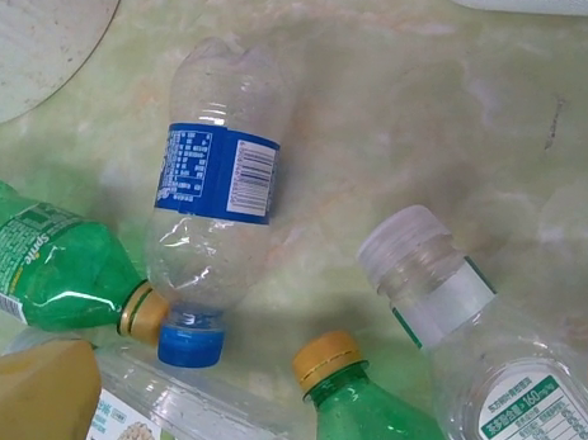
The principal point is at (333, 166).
- The green bottle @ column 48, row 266's position minus the fingertip position, in camera axes x right, y up, z backward, units of metres: what is it?
= [-0.143, -0.013, -0.151]
- Assuming camera axes x right, y up, z backward, what's the position vector of the blue label with respect to the gripper fingertips, in metres?
= [-0.054, 0.034, -0.132]
